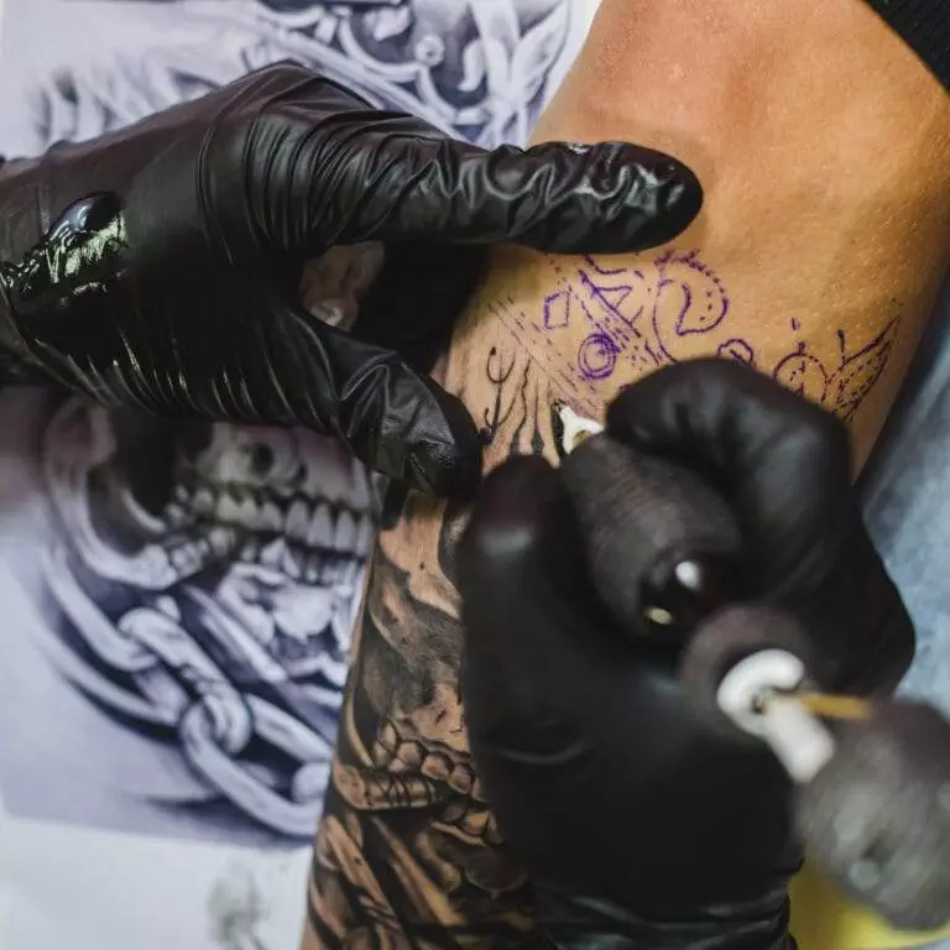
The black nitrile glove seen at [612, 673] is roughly 90mm across.
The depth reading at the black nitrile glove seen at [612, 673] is 327mm.
